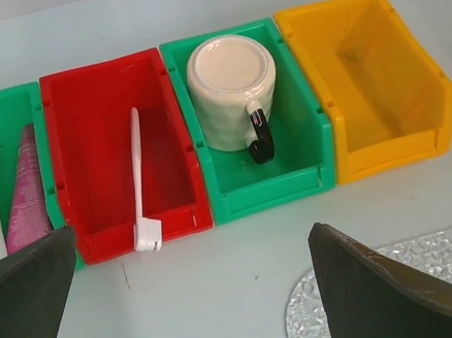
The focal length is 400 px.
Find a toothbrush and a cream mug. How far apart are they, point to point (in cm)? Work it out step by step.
Toothbrush: at (147, 228), depth: about 34.8 cm
Cream mug: at (231, 70), depth: about 38.0 cm
Gap in the image plane: about 16.3 cm
Depth gap = 38.0 - 34.8 = 3.2 cm
Total distance = sqrt(gap in the image plane^2 + depth gap^2) = sqrt(16.3^2 + 3.2^2) = 16.6 cm
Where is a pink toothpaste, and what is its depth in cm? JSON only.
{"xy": [29, 225], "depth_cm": 36.6}
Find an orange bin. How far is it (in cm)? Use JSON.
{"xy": [385, 94], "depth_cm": 45.0}
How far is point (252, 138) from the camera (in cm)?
40.0
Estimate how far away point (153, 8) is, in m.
0.542
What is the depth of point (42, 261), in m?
0.112
